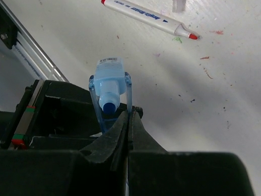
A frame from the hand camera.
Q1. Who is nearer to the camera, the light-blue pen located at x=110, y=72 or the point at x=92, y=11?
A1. The light-blue pen located at x=110, y=72.

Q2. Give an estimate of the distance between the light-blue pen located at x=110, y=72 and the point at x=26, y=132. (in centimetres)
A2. 7.1 cm.

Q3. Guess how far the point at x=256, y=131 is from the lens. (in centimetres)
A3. 18.9 cm.

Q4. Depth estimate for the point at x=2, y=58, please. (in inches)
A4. 19.4 in.

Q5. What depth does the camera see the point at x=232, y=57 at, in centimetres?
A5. 16.9 cm.

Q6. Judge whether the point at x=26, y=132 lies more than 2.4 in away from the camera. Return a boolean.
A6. True

